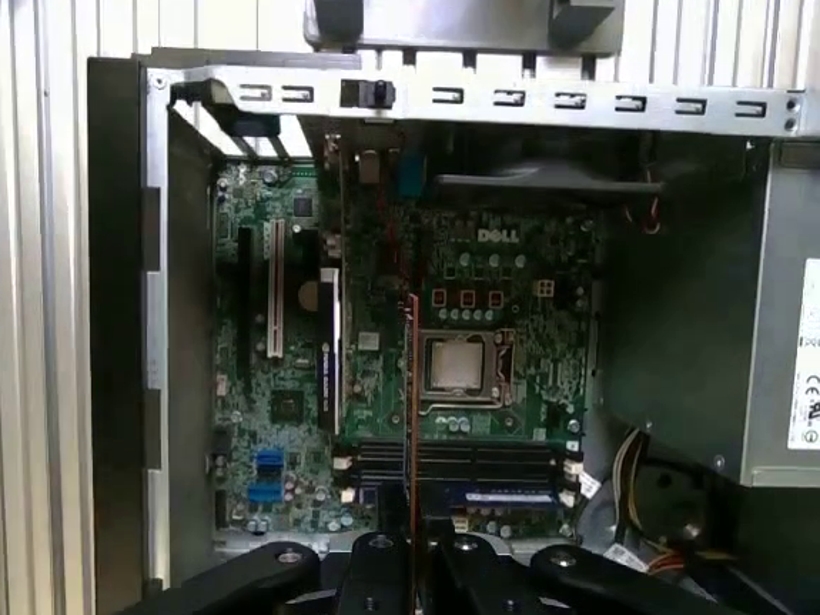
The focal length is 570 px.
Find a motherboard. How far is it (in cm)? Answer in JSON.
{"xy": [324, 261], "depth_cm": 31.0}
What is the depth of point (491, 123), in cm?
20.4
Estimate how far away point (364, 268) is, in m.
0.36
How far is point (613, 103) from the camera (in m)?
0.20
